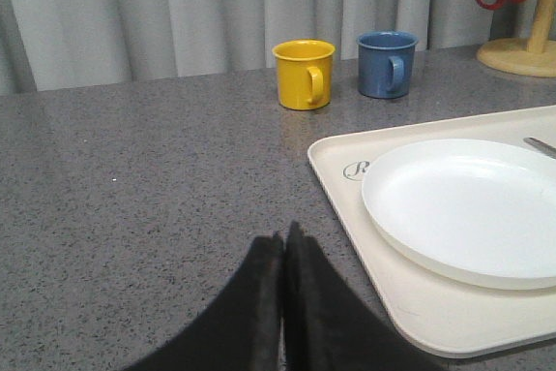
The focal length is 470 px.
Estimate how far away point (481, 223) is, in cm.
37.5
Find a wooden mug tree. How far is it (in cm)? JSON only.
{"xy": [541, 57], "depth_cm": 69.5}
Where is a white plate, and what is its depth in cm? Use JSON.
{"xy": [486, 213], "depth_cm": 38.4}
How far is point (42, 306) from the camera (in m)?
0.320
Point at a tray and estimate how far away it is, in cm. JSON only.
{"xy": [453, 319], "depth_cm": 29.6}
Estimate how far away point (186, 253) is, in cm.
36.1
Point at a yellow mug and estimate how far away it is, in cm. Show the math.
Location: (304, 60)
Opposite edges: (277, 75), (331, 75)
Size in pixels = 331 - 277 = 54 px
Physical size ≈ 6.7 cm
Depth = focal length · physical size / size in pixels = 470 · 6.7 / 54 = 58.3 cm
